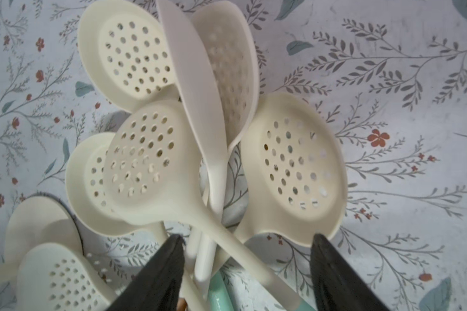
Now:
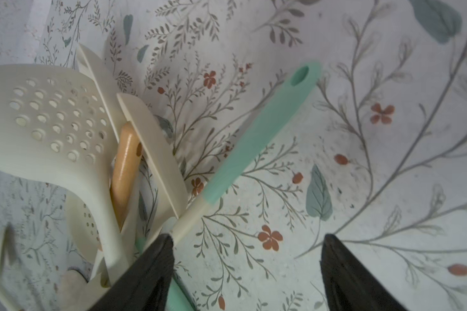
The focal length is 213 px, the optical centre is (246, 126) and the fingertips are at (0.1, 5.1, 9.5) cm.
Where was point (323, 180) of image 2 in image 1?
[450, 292]
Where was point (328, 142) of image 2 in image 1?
out of view
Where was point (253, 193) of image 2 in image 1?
[370, 263]
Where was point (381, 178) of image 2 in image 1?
out of view
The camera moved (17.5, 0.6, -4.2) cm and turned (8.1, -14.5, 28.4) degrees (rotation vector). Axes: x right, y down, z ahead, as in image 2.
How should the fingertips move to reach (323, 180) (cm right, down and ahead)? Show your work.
In image 1: (450, 292)
Lens distortion: small
With the camera's turn undone = (450, 292) rotated by (-8.1, 14.5, -28.4) degrees = (748, 226)
Parallax in x = 748 − 323 = 425 px
Pixels from centre = 748 − 246 = 502 px
Depth = (focal length × move right − pixels from centre × move ahead) ÷ parallax = (213 × 17.5 − 502 × (-4.2)) ÷ 425 = (3727.5 − (-2108.4)) ÷ 425 = 5835.9 ÷ 425 = 13.7 cm
Right of the camera ≈ 5.0 cm
Down from the camera ≈ 3.2 cm
Offset = (right, down, depth) − fingertips = (5.0, 3.2, 13.7) − (0.1, 5.1, 9.5) = (4.9, -1.9, 4.2) cm
If I closed now, would that point be between the fingertips? no
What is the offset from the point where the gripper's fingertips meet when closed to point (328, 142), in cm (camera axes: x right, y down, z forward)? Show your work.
In image 1: out of view, so can't triangulate
Estimated depth ≈ 13.8 cm
Right of the camera = (x − centre x) × depth ÷ focal length = (328 − 246) × 13.8 ÷ 213 = 5.3 cm
Down from the camera = (y − centre y) × depth ÷ focal length = (142 − 126) × 13.8 ÷ 213 = 1.0 cm
Offset = (right, down, depth) − fingertips = (5.3, 1.0, 13.8) − (0.1, 5.1, 9.5) = (5.2, -4.1, 4.3) cm
If I closed now, would that point be between the fingertips? no
